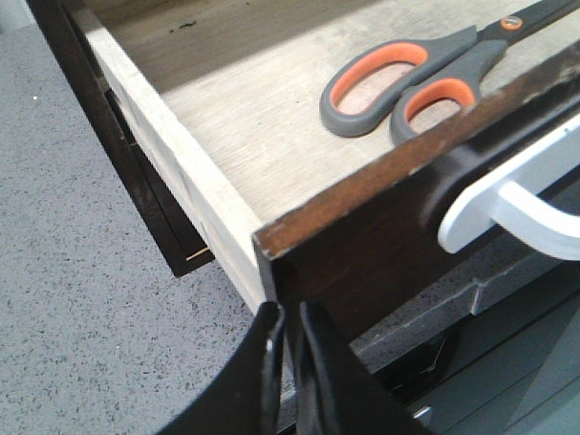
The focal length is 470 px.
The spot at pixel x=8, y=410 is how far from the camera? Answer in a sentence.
The range from the camera to the spot at pixel x=8, y=410 is 284mm.
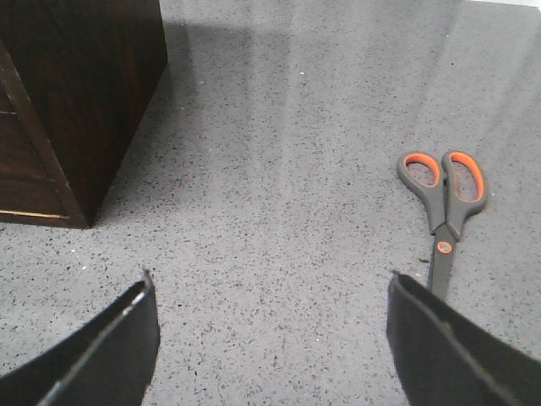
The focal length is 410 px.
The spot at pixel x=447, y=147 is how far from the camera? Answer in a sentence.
The range from the camera to the spot at pixel x=447, y=147 is 412mm.
